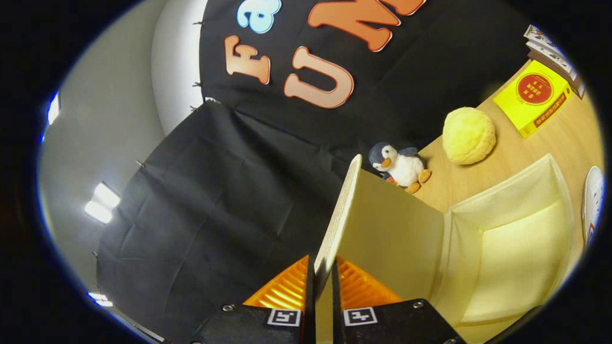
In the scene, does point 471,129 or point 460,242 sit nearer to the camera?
point 460,242

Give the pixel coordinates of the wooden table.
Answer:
[551, 146]

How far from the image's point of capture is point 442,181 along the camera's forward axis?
19.58 inches

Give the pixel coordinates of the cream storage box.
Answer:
(505, 253)

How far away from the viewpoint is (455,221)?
226mm

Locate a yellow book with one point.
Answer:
(533, 99)

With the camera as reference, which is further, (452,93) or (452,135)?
(452,93)

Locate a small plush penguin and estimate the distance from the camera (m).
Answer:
[401,166], 0.585 m

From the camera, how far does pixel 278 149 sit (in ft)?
3.69

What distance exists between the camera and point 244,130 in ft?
3.69

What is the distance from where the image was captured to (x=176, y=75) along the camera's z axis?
3.543ft

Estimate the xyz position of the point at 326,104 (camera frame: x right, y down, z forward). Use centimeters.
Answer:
(9.2, -36.2, 85.5)

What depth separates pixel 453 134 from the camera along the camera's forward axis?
0.37 metres

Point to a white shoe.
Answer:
(593, 199)

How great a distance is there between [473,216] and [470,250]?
0.217 ft

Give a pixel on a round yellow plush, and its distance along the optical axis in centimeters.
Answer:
(468,135), 33.1 centimeters

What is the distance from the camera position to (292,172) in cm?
108.9

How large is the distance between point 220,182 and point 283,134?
1.596ft

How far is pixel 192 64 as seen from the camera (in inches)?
36.94

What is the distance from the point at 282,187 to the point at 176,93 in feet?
4.41

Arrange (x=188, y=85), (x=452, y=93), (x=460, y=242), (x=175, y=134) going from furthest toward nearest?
(x=188, y=85) > (x=175, y=134) > (x=452, y=93) > (x=460, y=242)

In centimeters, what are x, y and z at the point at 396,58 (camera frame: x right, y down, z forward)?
(30.6, -46.5, 52.2)

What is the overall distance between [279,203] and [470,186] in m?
0.83
